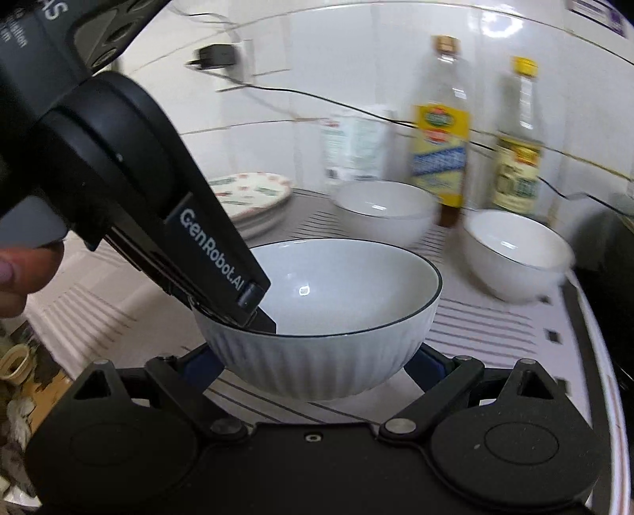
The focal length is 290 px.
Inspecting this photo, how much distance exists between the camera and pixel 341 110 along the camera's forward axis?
16.24 inches

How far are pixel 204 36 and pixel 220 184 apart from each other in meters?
0.31

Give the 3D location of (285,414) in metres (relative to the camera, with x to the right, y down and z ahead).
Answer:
(-0.018, 0.085, 0.171)

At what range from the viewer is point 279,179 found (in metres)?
0.44

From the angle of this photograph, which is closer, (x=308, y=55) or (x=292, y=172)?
(x=308, y=55)

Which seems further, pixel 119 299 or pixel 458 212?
pixel 458 212

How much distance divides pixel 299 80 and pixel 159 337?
41.9 centimetres

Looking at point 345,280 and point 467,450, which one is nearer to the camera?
point 467,450

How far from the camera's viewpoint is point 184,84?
469 mm

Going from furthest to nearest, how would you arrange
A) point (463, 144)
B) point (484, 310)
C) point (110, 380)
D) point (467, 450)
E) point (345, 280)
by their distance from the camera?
point (463, 144)
point (484, 310)
point (345, 280)
point (110, 380)
point (467, 450)

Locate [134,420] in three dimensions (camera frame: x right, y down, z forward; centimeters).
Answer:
(-4.0, 3.2, 5.2)

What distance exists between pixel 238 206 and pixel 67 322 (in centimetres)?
27.4

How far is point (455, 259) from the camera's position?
0.30m

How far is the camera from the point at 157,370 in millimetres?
79

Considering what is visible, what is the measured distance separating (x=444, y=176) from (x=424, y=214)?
11.8 cm

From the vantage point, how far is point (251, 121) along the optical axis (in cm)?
47.3

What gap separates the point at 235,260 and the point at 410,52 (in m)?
0.41

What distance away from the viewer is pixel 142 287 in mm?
286

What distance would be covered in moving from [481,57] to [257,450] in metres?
0.46

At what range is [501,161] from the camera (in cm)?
29.3

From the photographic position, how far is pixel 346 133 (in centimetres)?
40.1

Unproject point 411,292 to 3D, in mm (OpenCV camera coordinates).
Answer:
(48, 8, 143)

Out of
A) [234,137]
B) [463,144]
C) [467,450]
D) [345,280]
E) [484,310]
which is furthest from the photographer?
[234,137]
